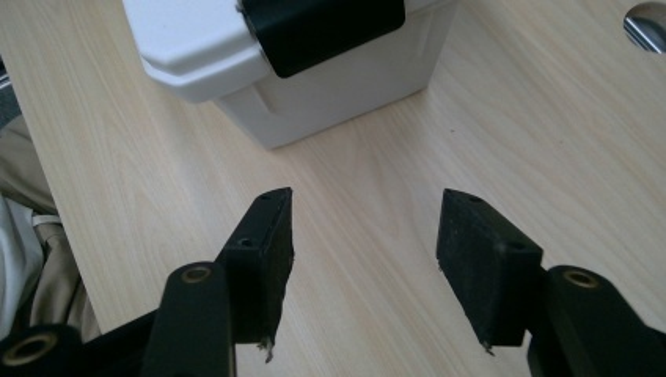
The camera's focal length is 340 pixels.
Is the spot at pixel 299,206 nearer to the camera than the spot at pixel 450,220, or the other way round? -> The spot at pixel 450,220 is in front.
I'd like the distance from the camera to the spot at pixel 58,80. -> Roughly 0.33 m from the viewpoint.
Along the viewing direction, how far away is the spot at pixel 490,332? -> 0.07 m or so.
Need depth of the spot at pixel 423,106 from the camera. -> 0.28 m.
What's the distance to the spot at pixel 113,233 from the camera position? -> 0.28 m or so.
